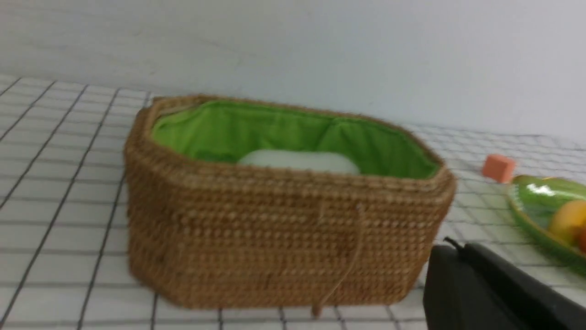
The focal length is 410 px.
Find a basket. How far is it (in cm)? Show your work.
Position in the image: (284, 238)
Opposite edges: (129, 194), (439, 225)
Size in pixels = √((439 - 129)² + (225 - 194)²) = 312 px
Actual size ≈ 23.4 cm
Depth = focal length × actual size / size in pixels = 410 × 23.4 / 312 = 30.8 cm
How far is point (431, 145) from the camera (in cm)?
77.2
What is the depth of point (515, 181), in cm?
59.8
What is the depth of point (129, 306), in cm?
30.5
